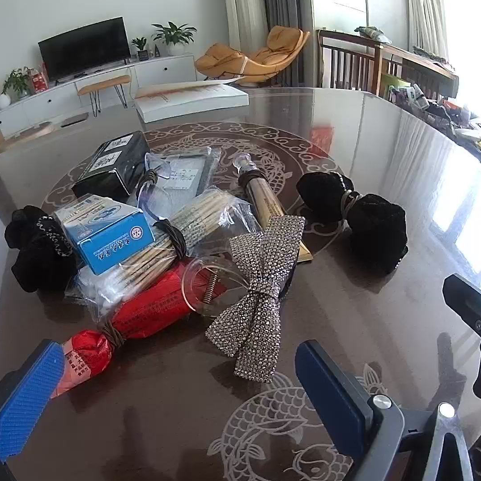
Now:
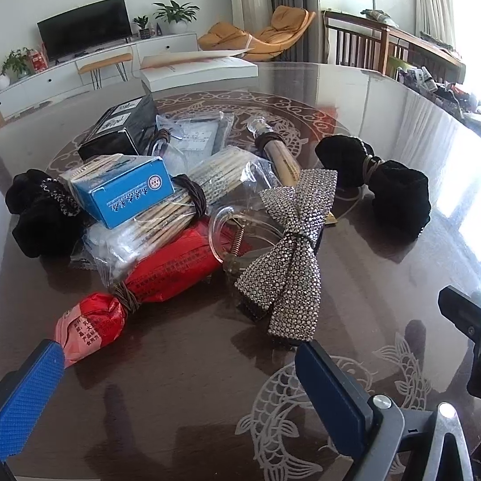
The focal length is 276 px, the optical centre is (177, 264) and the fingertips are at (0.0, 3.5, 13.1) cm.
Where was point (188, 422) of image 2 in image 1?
[165, 444]
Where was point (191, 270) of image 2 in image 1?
[169, 311]
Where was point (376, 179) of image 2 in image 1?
[353, 214]
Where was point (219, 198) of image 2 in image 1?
[199, 241]
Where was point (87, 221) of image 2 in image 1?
[78, 262]
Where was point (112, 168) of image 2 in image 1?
[100, 216]
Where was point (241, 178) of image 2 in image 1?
[219, 222]
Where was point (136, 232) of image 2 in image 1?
[121, 275]
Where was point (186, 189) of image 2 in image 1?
[167, 234]
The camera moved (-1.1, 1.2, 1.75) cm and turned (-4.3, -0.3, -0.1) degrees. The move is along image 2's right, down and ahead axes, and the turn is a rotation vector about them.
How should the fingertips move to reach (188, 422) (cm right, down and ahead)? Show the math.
In image 1: (165, 444)
Lens distortion: too large to triangulate
Depth ≈ 11.8 cm
Right of the camera ≈ 0.6 cm
Down from the camera ≈ 7.7 cm
Offset = (right, down, depth) - fingertips = (0.6, 7.7, 11.8) - (0.0, 3.5, 13.1) = (0.6, 4.2, -1.3) cm
Between the fingers? no
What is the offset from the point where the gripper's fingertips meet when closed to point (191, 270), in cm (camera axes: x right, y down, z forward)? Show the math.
In image 1: (169, 311)
Lens distortion: small
Corrected for the turn = (169, 311) rotated by (4.3, 0.3, 0.1) degrees = (170, 290)
Disparity in x = 170 - 191 = -21 px
Pixels from centre = 170 - 177 = -7 px
Depth = (focal length × move right - pixels from centre × move ahead) / disparity = (276 × (-1.1) - (-7) × 1.75) / (-21) = (-303.6 - (-12.25)) / (-21) = -291.35 / (-21) = 13.9 cm
Right of the camera = (x - centre x) × depth / focal length = (191 - 177) × 13.9 / 276 = 0.7 cm
Down from the camera = (y - centre y) × depth / focal length = (270 - 264) × 13.9 / 276 = 0.3 cm
Offset = (right, down, depth) - fingertips = (0.7, 0.3, 13.9) - (0.0, 3.5, 13.1) = (0.7, -3.2, 0.8) cm
Between the fingers? no
